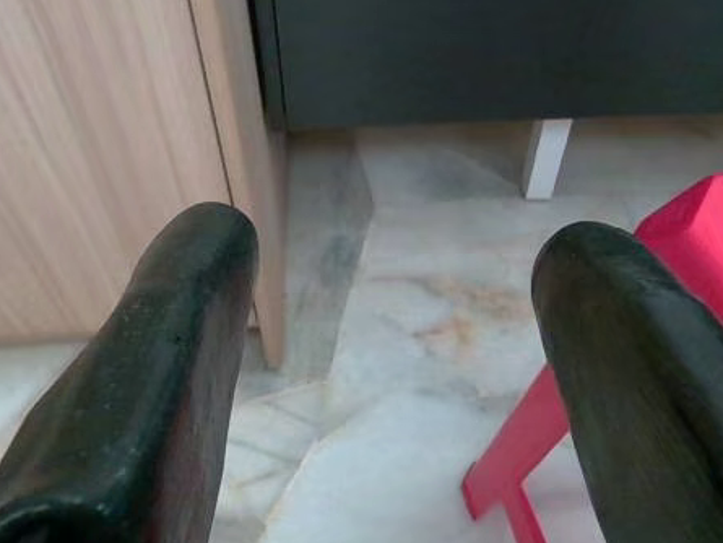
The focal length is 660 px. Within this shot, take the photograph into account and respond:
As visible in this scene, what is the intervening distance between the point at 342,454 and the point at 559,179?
0.548 m

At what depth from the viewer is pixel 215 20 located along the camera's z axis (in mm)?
443

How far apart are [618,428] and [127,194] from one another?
543 mm

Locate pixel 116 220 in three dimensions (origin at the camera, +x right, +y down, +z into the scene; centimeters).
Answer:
(-22.1, -4.6, 58.6)

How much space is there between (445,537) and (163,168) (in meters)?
0.448

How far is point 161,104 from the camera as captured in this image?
1.614 feet

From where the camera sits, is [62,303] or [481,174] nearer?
[62,303]

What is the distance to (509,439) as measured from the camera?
581mm

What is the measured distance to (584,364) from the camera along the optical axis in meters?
0.090

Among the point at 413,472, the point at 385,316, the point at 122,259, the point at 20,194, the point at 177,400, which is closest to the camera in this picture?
the point at 177,400

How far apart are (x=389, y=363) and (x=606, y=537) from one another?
72.2 cm

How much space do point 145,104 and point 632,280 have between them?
47.3cm

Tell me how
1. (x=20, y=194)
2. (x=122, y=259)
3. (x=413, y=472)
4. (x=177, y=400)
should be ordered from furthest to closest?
(x=413, y=472) > (x=122, y=259) > (x=20, y=194) > (x=177, y=400)

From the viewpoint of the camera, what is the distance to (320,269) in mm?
900

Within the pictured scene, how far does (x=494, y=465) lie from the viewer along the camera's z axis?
0.619m

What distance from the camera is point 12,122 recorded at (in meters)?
0.496

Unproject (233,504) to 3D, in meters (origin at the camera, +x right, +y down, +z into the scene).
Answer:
(-0.133, 0.239, 0.695)

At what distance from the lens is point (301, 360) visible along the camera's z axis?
2.645 feet

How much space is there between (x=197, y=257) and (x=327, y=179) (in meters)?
0.942

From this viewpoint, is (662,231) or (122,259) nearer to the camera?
(662,231)

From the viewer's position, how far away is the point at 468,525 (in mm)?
681

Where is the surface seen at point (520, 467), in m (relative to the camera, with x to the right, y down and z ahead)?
(0.131, 0.160, 0.558)

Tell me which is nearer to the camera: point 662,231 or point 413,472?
point 662,231
